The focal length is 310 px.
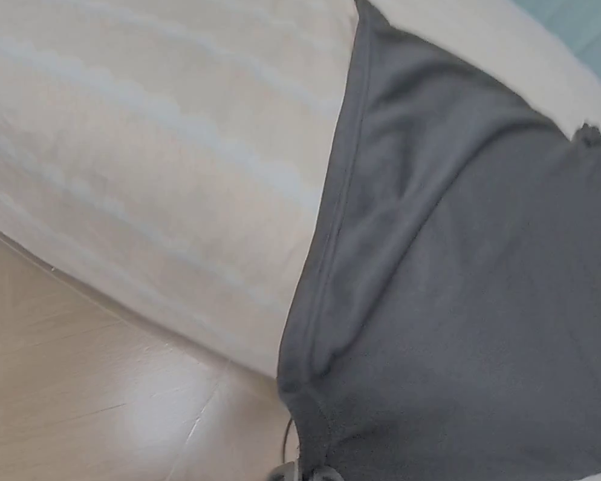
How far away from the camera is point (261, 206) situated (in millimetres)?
179

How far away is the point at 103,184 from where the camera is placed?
0.615ft

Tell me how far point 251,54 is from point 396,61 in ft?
0.434

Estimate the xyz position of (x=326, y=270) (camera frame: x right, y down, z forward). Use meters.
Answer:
(0.014, 0.016, 0.168)

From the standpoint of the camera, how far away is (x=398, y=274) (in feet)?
0.575

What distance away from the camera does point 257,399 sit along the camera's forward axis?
0.510m

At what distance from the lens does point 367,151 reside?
206mm

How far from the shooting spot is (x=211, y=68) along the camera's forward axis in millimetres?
212

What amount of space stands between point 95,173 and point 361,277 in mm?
178

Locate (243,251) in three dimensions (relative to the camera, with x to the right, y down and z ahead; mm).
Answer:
(-33, 6, 183)

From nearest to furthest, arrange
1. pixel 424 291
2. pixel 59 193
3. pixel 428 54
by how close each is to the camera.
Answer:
1. pixel 424 291
2. pixel 59 193
3. pixel 428 54

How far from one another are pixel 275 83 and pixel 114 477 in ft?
1.956

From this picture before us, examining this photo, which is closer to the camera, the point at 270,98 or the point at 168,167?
the point at 168,167

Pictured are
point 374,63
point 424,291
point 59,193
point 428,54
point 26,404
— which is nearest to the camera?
point 424,291

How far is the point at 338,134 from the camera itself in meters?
0.209

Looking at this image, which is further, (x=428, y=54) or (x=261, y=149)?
(x=428, y=54)

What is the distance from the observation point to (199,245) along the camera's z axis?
18.9 centimetres

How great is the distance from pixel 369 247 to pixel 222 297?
4.33 inches

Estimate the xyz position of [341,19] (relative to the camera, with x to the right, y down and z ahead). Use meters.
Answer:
(0.042, -0.234, 0.304)

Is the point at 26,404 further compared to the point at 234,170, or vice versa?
the point at 26,404

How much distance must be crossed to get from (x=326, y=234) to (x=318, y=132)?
0.248 ft

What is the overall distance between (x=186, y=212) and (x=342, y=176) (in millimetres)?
95

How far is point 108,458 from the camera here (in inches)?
15.38
